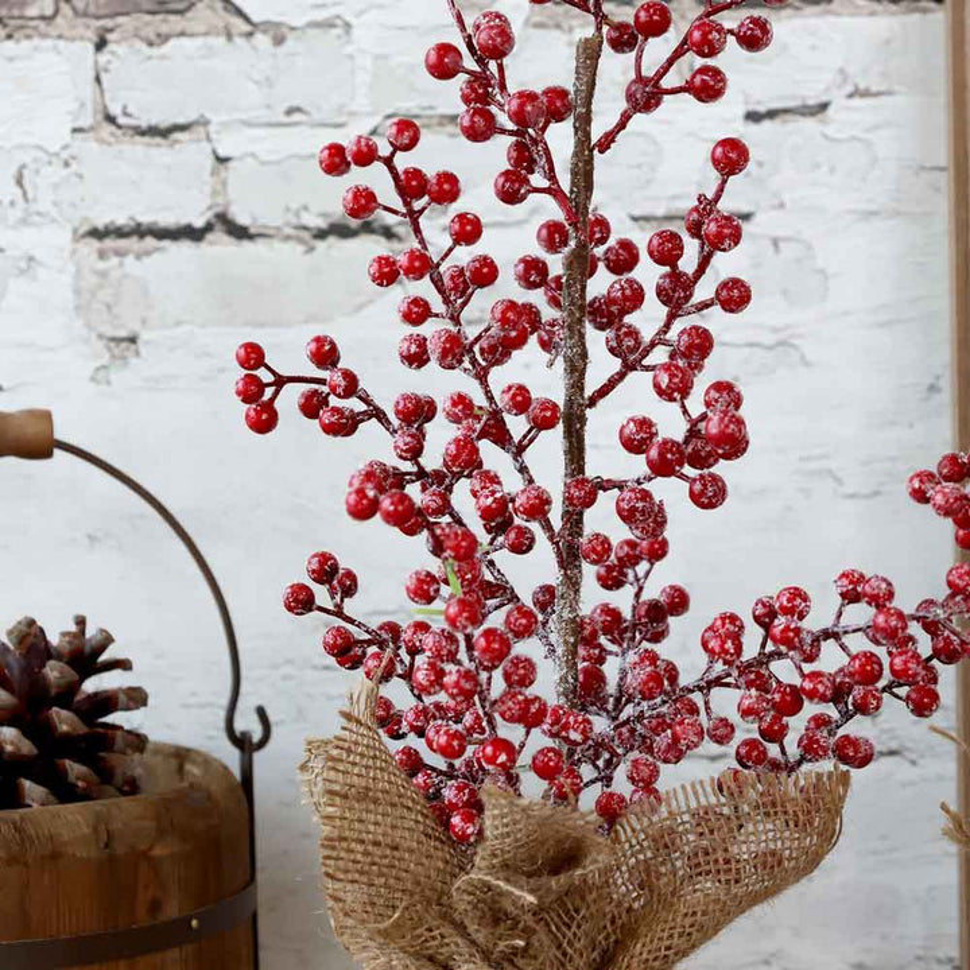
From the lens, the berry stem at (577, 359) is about 28.4 inches away.
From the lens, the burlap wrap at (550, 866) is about 26.9 inches away.
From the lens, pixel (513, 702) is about 26.0 inches away.
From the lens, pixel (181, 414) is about 40.7 inches away.
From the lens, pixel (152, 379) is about 40.8 inches away.
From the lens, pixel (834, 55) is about 40.4 inches away.
